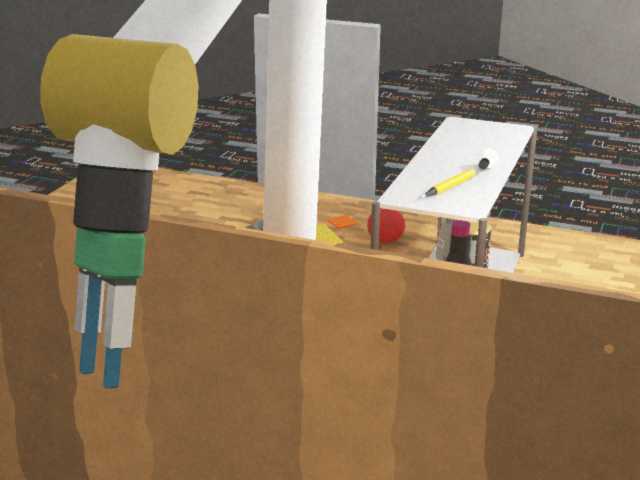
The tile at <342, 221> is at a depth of 2.1 m.
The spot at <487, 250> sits 1.8 m from the camera.
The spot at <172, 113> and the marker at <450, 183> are 0.7 m apart.
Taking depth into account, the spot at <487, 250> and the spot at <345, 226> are 0.4 m apart.
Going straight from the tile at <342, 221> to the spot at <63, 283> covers 0.9 m.
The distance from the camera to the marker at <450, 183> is 1.6 m.
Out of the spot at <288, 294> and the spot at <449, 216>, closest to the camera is the spot at <288, 294>.
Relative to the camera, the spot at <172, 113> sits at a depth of 0.9 m.
